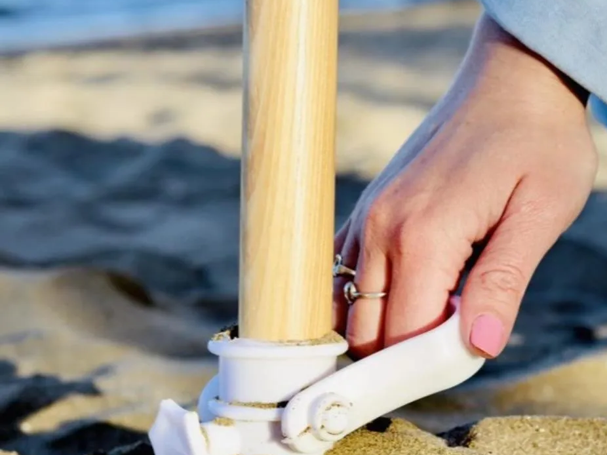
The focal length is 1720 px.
physical length of the silver ring at pixel (356, 294): 1.8 cm
